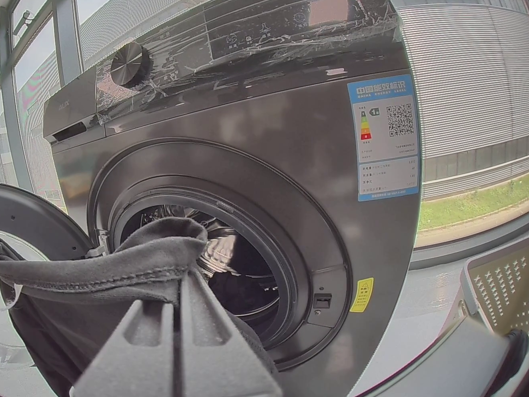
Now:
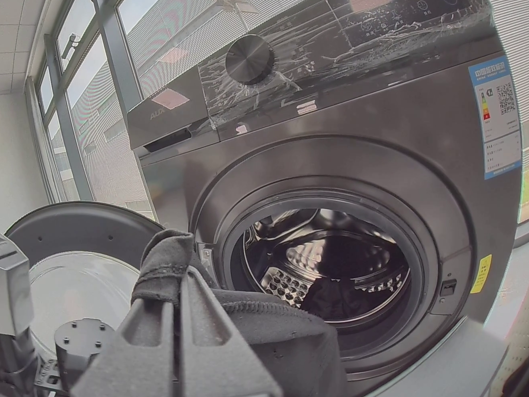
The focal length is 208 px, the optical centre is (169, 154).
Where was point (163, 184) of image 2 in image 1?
[67, 173]
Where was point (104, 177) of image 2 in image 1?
[42, 163]
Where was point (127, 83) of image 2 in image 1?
[71, 69]
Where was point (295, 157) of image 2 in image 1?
[162, 157]
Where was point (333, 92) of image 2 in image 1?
[195, 100]
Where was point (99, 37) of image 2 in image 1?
[51, 19]
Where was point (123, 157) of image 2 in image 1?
hidden
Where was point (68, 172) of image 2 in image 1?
[8, 155]
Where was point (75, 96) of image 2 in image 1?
[25, 76]
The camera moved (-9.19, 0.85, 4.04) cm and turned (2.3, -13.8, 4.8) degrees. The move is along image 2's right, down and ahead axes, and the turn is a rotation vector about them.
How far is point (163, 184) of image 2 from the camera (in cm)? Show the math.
Match in image 1: (67, 173)
Lens distortion: too large to triangulate
Depth by eye ~ 39.6 cm
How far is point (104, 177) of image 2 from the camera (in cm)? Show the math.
Match in image 1: (42, 163)
Lens distortion: too large to triangulate
Depth by eye ~ 205.8 cm
